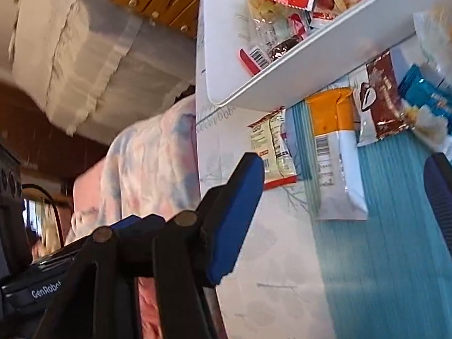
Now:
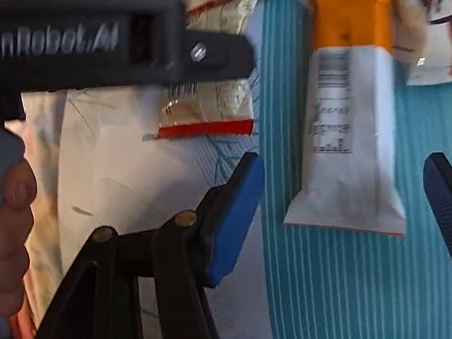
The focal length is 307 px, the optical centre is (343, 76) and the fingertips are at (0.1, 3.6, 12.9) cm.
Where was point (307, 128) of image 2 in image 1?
[317, 175]
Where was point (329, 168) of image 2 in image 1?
[327, 193]
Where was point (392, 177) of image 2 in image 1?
[362, 192]
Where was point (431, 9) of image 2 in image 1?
[363, 101]
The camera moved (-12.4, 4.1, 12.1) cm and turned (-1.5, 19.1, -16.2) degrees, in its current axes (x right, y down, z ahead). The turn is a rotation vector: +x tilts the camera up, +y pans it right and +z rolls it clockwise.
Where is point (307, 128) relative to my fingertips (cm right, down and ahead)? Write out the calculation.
Match in image 1: (317, 175)
Lens distortion: small
With the camera's turn undone = (317, 175) rotated by (1.5, -19.1, 16.2) degrees = (179, 149)
Disparity in x = 179 - 307 = -128 px
Pixels from centre = 179 - 343 = -164 px
Depth = (focal length · move right - pixels from centre · move ahead) / disparity = (307 · (-12.4) - (-164) · 12.1) / (-128) = (-3806.8 - (-1984.4)) / (-128) = -1822.4 / (-128) = 14.2 cm
Right of the camera = (x - centre x) · depth / focal length = (307 - 343) · 14.2 / 307 = -1.7 cm
Down from the camera = (y - centre y) · depth / focal length = (128 - 76) · 14.2 / 307 = 2.4 cm
Offset = (right, down, depth) - fingertips = (-1.7, 2.4, 14.2) - (0.1, 3.6, 12.9) = (-1.8, -1.2, 1.3) cm
Between the fingers? no
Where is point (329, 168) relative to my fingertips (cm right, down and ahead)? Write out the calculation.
Match in image 1: (327, 193)
Lens distortion: small
With the camera's turn undone = (327, 193) rotated by (1.5, -19.1, 16.2) degrees = (185, 170)
Disparity in x = 185 - 329 = -144 px
Pixels from centre = 185 - 343 = -158 px
Depth = (focal length · move right - pixels from centre · move ahead) / disparity = (307 · (-12.4) - (-158) · 12.1) / (-144) = (-3806.8 - (-1911.8)) / (-144) = -1895 / (-144) = 13.2 cm
Right of the camera = (x - centre x) · depth / focal length = (329 - 343) · 13.2 / 307 = -0.6 cm
Down from the camera = (y - centre y) · depth / focal length = (168 - 76) · 13.2 / 307 = 4.0 cm
Offset = (right, down, depth) - fingertips = (-0.6, 4.0, 13.2) - (0.1, 3.6, 12.9) = (-0.7, 0.4, 0.3) cm
Between the fingers? yes
